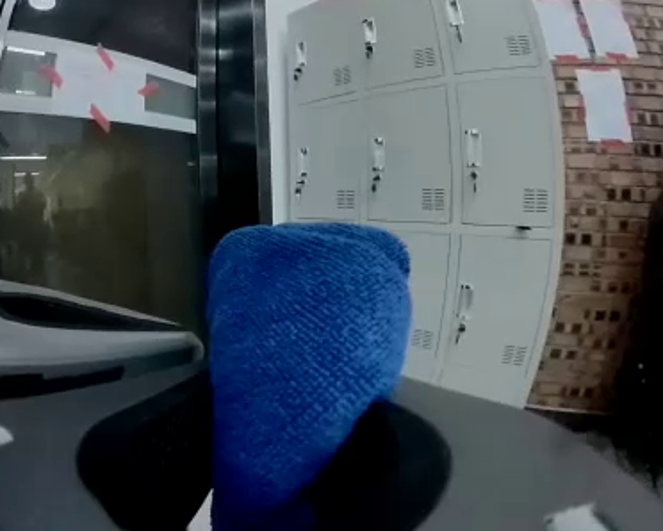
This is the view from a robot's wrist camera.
### Give me the range from the camera to the blue cloth at column 291, row 373. Answer in metres. Tell me briefly.
The depth of the blue cloth at column 291, row 373 is 0.068 meters.

### what depth is point column 236, row 93 at
Answer in metres. Tell me briefly.
The z-distance from the camera to point column 236, row 93 is 0.861 meters.

### What distance is there between point column 84, row 52 and point column 236, row 93? Answer in metres. Tell me briefly.
distance from point column 84, row 52 to point column 236, row 93 is roughly 0.564 meters

### what's the real distance point column 95, row 25 to the blue cloth at column 291, row 373
Answer in metres. Tell me briefly.
Point column 95, row 25 and the blue cloth at column 291, row 373 are 1.099 meters apart.

